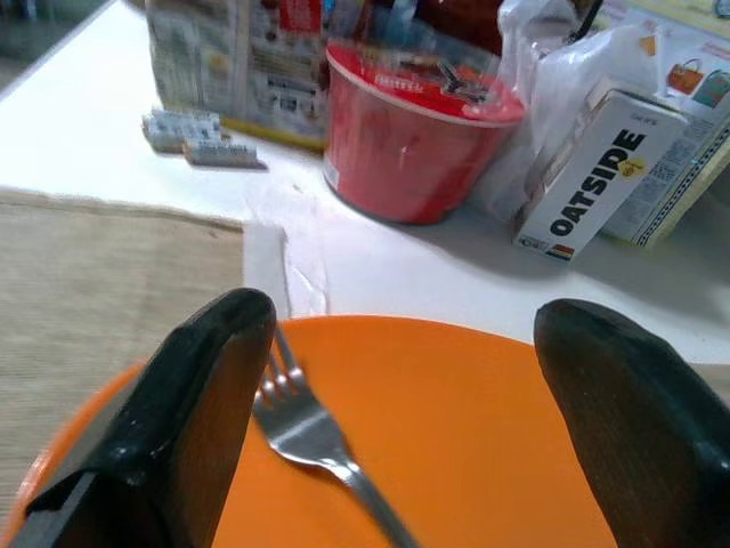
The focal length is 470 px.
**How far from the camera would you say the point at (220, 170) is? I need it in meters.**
0.309 meters

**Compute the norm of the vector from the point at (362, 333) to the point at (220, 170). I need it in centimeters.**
16.6 centimeters

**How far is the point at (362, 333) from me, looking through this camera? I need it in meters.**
0.213 meters

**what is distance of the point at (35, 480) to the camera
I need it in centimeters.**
13.6 centimeters

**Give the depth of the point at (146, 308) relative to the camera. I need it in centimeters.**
20.7 centimeters

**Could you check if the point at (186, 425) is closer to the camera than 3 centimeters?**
No

